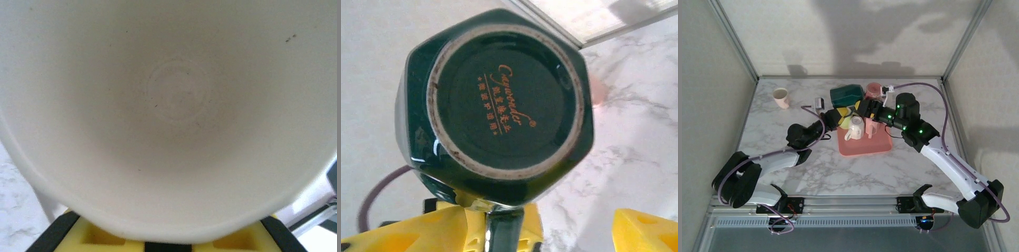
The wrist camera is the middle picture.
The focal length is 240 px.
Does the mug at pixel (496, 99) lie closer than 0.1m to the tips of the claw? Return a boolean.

true

